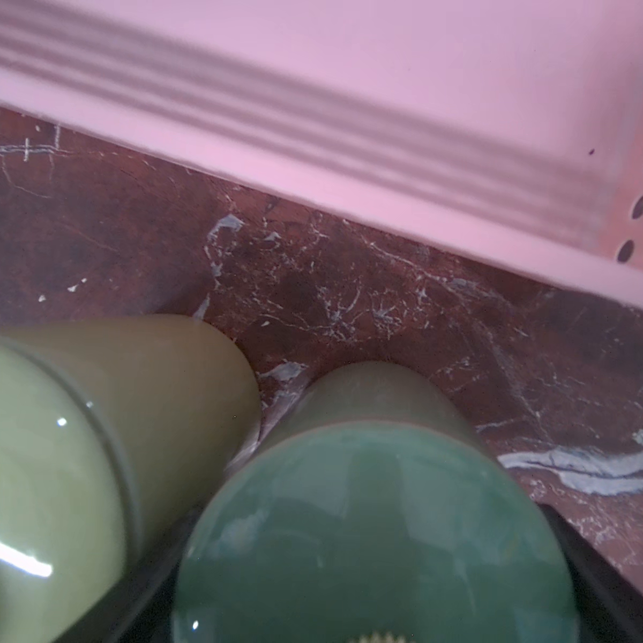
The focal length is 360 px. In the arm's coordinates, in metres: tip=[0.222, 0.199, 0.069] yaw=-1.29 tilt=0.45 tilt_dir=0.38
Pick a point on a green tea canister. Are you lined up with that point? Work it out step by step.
Green tea canister: pixel (365, 533)
Where the gripper would land: (370, 522)
Offset right in the picture ≈ 0.000 m
Offset up in the picture ≈ 0.016 m (as if seen from straight overhead; perspective puts the point's pixel below the landing spot)
Picture right, in the arm's axes = (cos(yaw), sin(yaw)) = (cos(-1.29), sin(-1.29)) = (0.277, -0.961)
Picture up, in the arm's axes = (-sin(yaw), cos(yaw)) = (0.961, 0.277)
Move = offset right × picture right + offset up × picture up = 0.000 × (0.277, -0.961) + 0.016 × (0.961, 0.277) = (0.015, 0.004) m
New position = tip + move = (0.222, 0.199) + (0.015, 0.004) = (0.237, 0.203) m
Length of the move = √(0.015² + 0.004²) = 0.016 m
Lined up (within 0.02 m)? 0.016 < 0.02, so yes
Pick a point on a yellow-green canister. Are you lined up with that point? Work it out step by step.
Yellow-green canister: pixel (29, 445)
Where the gripper would land: (370, 522)
Offset right in the picture ≈ -0.064 m
Offset up in the picture ≈ 0.028 m
Picture right, in the arm's axes = (cos(yaw), sin(yaw)) = (cos(-1.29), sin(-1.29)) = (0.277, -0.961)
Picture up, in the arm's axes = (-sin(yaw), cos(yaw)) = (0.961, 0.277)
Move = offset right × picture right + offset up × picture up = -0.064 × (0.277, -0.961) + 0.028 × (0.961, 0.277) = (0.009, 0.069) m
New position = tip + move = (0.222, 0.199) + (0.009, 0.069) = (0.231, 0.268) m
Length of the move = √(0.009² + 0.069²) = 0.070 m
Lined up (within 0.02 m)? 0.070 ≥ 0.02, so no
